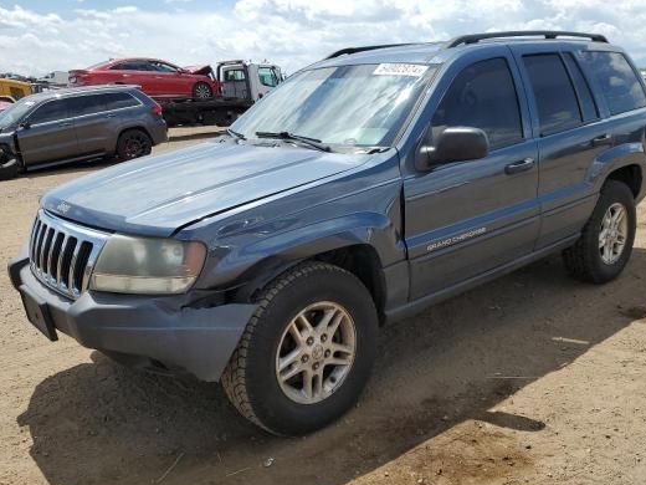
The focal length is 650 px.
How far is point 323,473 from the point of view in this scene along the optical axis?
9.58 feet

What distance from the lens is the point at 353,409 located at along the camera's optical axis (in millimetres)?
3444

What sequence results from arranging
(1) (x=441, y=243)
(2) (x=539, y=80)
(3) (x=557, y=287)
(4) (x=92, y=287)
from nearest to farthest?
(4) (x=92, y=287), (1) (x=441, y=243), (2) (x=539, y=80), (3) (x=557, y=287)

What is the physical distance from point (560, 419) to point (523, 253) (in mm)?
1331

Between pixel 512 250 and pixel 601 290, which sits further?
pixel 601 290

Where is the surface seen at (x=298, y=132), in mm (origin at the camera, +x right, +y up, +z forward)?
(-144, 656, 3858)

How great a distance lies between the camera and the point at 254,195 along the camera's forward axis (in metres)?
2.97

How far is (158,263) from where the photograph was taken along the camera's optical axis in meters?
2.77

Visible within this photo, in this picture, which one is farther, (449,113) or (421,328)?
(421,328)

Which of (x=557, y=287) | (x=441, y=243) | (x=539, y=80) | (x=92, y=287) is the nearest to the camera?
(x=92, y=287)

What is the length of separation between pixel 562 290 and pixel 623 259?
63 cm

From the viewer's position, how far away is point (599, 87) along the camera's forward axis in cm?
484

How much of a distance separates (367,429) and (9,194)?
31.6 ft

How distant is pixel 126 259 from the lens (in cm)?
281

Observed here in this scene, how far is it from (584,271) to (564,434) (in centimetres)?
222

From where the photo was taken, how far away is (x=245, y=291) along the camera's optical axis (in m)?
2.90

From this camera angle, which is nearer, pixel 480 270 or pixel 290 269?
pixel 290 269

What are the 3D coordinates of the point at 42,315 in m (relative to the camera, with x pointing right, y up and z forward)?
(-1.33, -0.35, 3.12)

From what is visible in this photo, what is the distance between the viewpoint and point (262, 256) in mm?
2866

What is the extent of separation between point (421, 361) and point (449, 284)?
1.87ft

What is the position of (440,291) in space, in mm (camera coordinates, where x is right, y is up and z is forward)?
(677, -283, 3724)

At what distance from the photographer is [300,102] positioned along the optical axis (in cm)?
415

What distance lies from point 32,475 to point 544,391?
2.64 m
